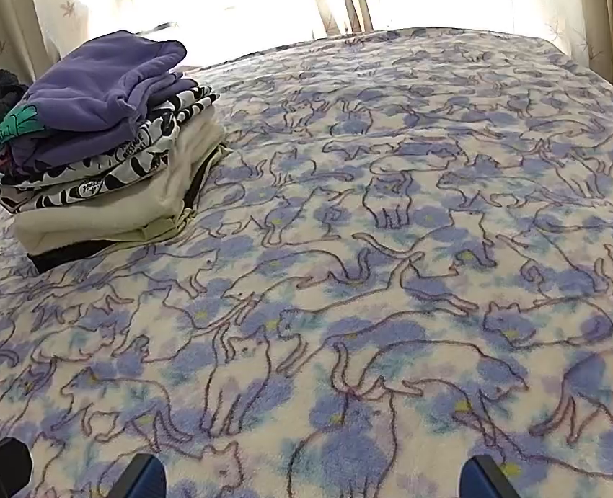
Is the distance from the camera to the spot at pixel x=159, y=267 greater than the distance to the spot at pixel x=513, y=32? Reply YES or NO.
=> NO
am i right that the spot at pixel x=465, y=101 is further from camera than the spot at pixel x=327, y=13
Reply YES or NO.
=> NO
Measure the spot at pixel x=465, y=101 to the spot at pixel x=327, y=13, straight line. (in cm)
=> 81.9 centimeters
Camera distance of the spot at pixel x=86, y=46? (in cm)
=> 46.0 centimeters
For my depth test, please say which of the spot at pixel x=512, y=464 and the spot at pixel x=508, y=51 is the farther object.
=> the spot at pixel x=508, y=51
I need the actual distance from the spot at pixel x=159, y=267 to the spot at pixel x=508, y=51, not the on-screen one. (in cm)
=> 96.7 centimeters
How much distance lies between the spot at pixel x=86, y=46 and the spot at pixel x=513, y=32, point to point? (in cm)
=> 127.7 centimeters
